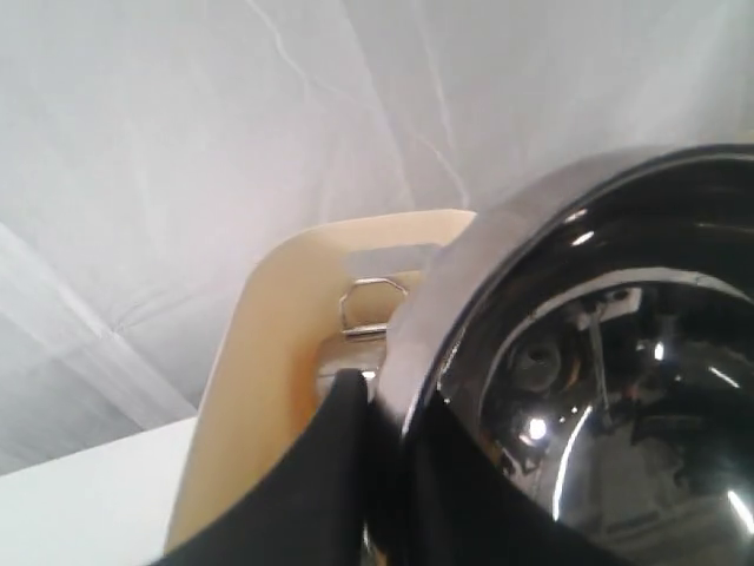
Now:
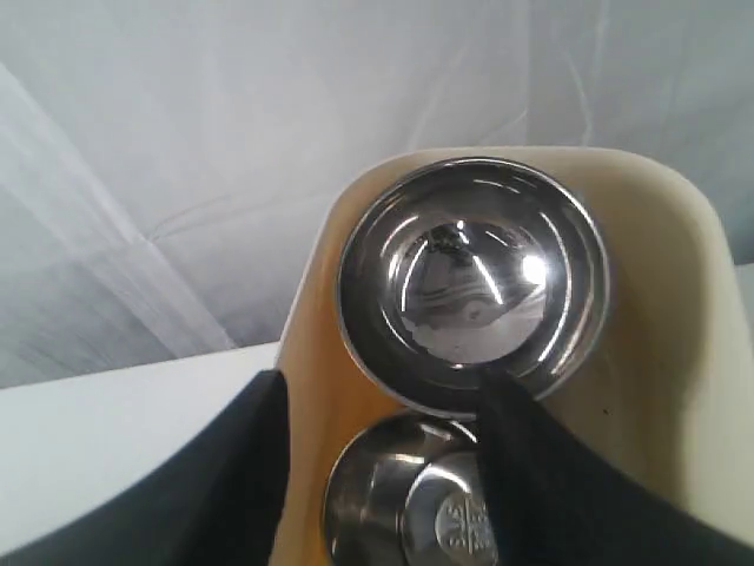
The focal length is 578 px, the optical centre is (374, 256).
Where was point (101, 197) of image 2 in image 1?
[70, 300]
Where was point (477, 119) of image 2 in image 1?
[370, 197]
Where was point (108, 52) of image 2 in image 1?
[64, 186]
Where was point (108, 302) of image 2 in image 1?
[86, 392]
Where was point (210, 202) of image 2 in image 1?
[162, 292]
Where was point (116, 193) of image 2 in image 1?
[82, 296]
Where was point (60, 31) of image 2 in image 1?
[24, 175]
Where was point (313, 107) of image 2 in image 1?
[235, 205]
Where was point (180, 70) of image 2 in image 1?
[122, 191]
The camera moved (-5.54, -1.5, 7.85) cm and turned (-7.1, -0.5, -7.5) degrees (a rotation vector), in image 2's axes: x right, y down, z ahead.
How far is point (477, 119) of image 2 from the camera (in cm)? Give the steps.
Match in image 1: (370, 197)
Lens distortion: small
With the camera's turn undone = (370, 197) rotated by (7.1, 0.5, 7.5) degrees = (388, 124)
Parallax in x = 388 − 477 = -89 px
Pixels from centre = 388 − 374 = 14 px
Depth = (focal length × move right − pixels from centre × move ahead) / parallax = (578 × (-5.54) − 14 × 7.85) / (-89) = (-3202.12 − 109.9) / (-89) = -3312.02 / (-89) = 37.2 cm
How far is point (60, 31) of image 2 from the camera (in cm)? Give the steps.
Match in image 1: (24, 175)
Lens distortion: small
With the camera's turn undone = (24, 175) rotated by (7.1, 0.5, 7.5) degrees = (39, 55)
Parallax in y = 55 − 31 = 24 px
Pixels from centre = 55 − 256 = -201 px
Depth = (focal length × move down − pixels from centre × move ahead) / parallax = (578 × (-1.5) − (-201) × 7.85) / 24 = (-867 − (-1577.85)) / 24 = 710.85 / 24 = 29.6 cm
